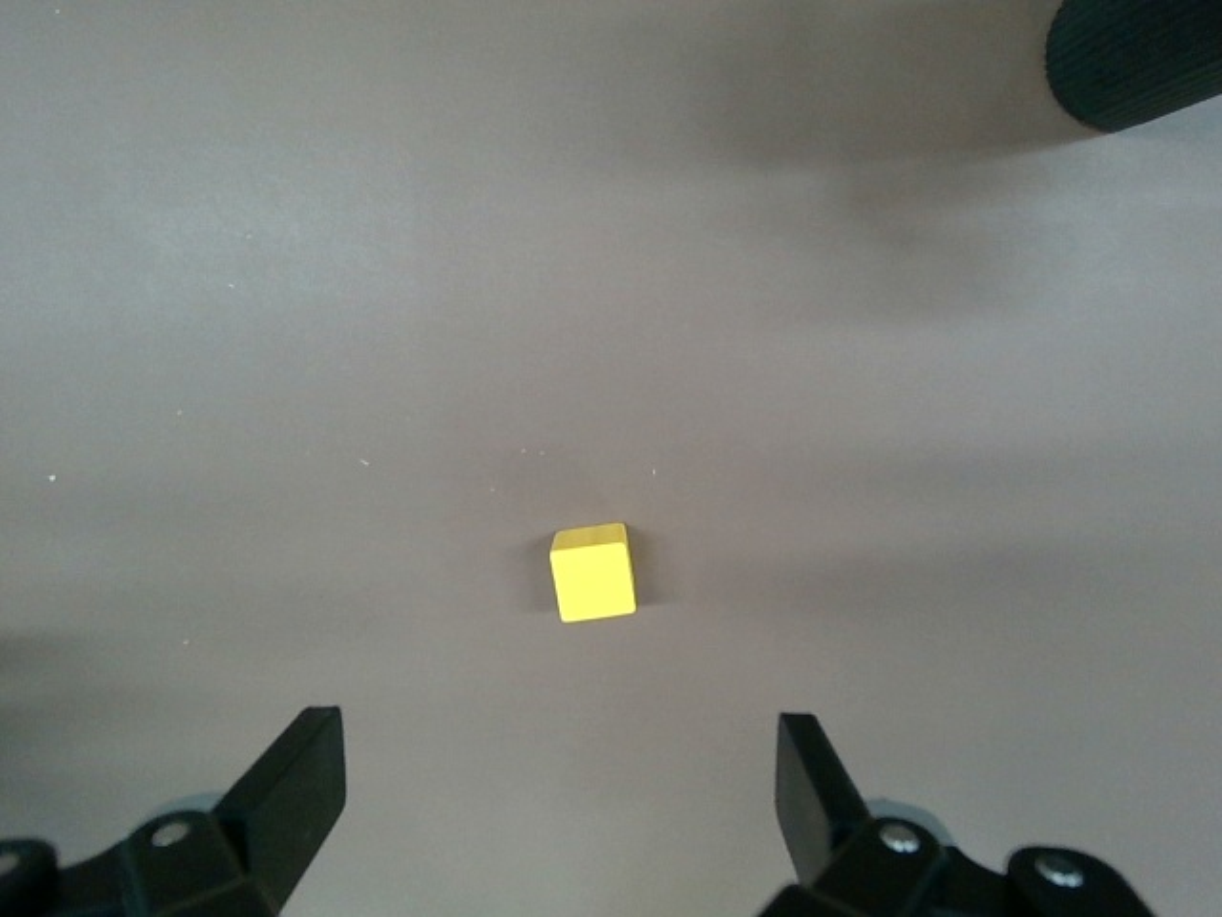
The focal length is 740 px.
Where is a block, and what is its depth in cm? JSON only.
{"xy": [592, 572], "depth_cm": 47.5}
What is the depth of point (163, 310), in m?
0.490
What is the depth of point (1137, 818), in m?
0.560
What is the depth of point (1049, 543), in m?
0.518
